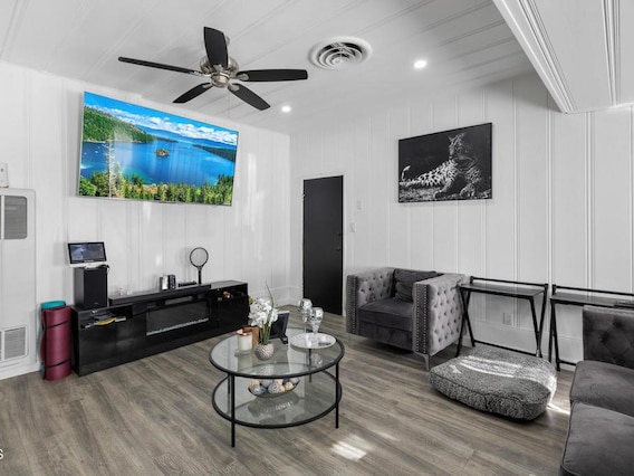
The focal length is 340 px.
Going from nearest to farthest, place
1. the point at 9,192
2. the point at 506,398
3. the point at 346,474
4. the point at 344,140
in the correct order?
the point at 346,474 → the point at 506,398 → the point at 9,192 → the point at 344,140

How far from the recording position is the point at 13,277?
9.65 feet

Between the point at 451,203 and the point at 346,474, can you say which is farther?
the point at 451,203

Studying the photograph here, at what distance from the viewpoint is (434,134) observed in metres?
3.98

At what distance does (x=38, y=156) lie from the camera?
321 centimetres

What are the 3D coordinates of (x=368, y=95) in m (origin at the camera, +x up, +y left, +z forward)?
(1.62, -0.59, 3.88)

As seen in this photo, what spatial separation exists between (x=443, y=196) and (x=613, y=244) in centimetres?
156

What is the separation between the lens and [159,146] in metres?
3.72

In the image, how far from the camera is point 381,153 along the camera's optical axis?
4.51 metres

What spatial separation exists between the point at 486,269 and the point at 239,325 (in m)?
3.01

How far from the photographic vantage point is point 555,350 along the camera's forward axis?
3125 millimetres

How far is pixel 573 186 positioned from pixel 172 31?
3712mm

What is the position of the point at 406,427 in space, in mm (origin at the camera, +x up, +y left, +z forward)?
(-1256, -595, 2264)

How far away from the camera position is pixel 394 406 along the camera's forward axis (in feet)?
8.32

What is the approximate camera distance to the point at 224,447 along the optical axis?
6.70 ft

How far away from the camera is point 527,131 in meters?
3.40

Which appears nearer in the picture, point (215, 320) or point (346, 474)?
point (346, 474)

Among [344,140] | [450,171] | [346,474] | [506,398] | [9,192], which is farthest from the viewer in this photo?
[344,140]

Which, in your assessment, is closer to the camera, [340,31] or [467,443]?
[467,443]

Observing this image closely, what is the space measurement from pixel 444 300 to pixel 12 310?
3907mm

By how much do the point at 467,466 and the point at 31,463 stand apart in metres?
2.45

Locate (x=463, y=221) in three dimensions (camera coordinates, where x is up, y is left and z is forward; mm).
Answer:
(180, -1634, 3810)

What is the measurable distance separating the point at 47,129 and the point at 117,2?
5.61 ft
